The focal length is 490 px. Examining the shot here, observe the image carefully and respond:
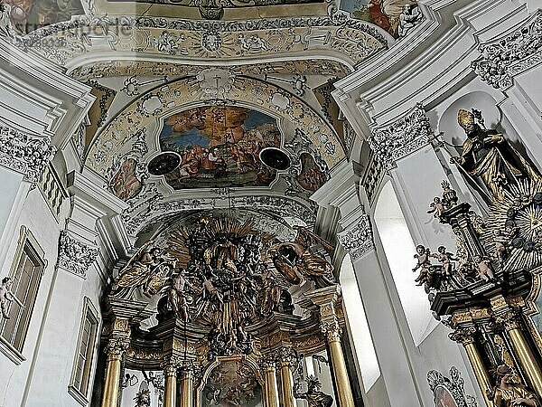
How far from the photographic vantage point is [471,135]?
19.9 feet

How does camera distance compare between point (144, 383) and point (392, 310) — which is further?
point (144, 383)

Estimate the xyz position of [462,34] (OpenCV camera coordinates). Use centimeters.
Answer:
(271, -239, 696)

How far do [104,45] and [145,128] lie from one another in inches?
78.4

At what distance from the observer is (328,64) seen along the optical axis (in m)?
9.24

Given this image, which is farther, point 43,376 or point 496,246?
point 43,376

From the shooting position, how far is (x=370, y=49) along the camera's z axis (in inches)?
337

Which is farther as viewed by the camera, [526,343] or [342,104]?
[342,104]

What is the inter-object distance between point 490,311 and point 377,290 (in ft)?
9.45

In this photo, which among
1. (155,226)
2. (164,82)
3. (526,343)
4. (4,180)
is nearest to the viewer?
(526,343)

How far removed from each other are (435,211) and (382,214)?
2.40 m

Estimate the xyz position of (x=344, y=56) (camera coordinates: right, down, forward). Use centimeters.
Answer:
(133, -265, 886)

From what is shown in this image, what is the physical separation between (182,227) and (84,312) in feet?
13.9

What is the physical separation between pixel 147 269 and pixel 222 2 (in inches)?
226

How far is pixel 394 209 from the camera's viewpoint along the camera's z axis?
8.47 meters

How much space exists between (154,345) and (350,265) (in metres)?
4.69

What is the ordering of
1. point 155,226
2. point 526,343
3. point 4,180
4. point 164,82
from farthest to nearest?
point 155,226 > point 164,82 > point 4,180 > point 526,343

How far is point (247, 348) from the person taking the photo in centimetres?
1027

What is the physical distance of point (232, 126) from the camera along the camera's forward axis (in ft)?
35.5

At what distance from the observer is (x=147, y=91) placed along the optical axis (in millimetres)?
9812

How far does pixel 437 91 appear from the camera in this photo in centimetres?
715

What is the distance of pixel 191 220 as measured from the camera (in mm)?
12844

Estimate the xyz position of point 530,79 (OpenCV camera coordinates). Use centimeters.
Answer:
(314, -150, 594)
